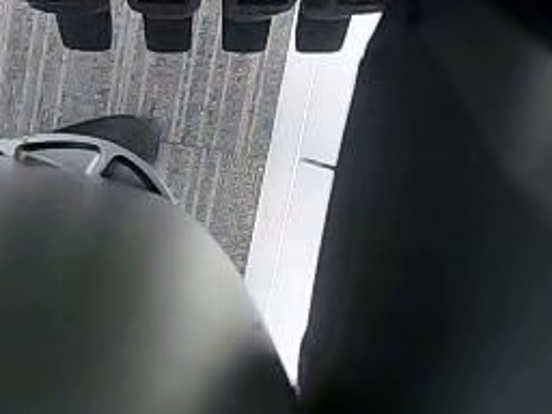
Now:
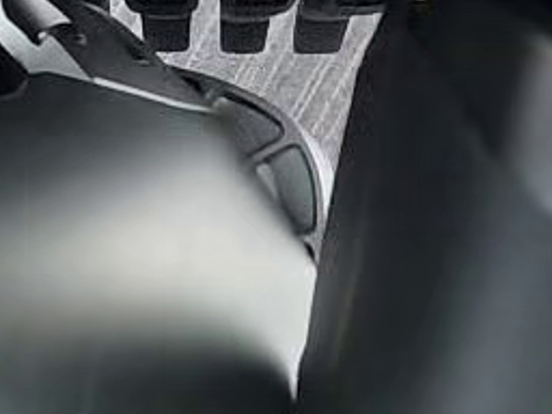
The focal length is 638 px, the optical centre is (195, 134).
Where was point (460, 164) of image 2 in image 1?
on the gripper
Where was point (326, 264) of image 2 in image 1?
on the gripper
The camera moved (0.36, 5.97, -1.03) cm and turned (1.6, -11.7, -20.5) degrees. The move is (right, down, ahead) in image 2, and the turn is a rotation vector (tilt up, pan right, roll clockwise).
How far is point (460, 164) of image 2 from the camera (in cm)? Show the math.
Match in image 1: it moves with the camera, so can't triangulate
Depth: about 5.0 cm
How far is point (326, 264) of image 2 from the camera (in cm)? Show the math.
Match in image 1: it moves with the camera, so can't triangulate
Depth: about 7.4 cm
